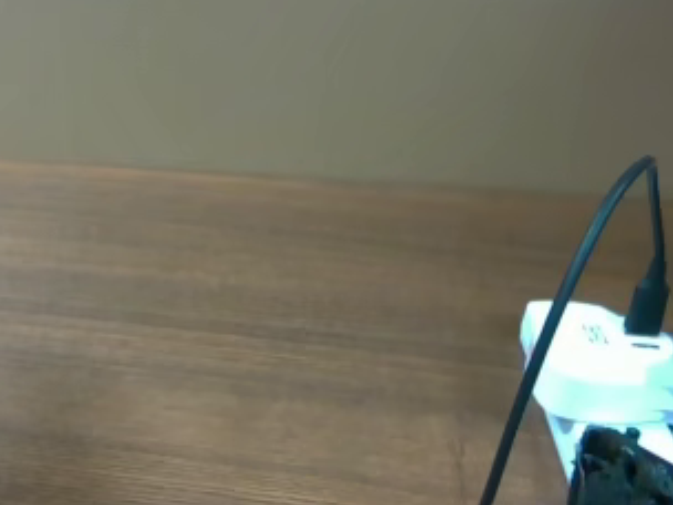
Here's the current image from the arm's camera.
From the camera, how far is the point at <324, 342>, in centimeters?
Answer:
43.6 centimeters
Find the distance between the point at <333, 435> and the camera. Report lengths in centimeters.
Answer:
37.0 centimeters
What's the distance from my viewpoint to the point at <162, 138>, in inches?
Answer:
24.6 inches
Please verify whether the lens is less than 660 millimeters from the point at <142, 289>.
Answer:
yes
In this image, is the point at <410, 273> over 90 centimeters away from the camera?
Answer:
no
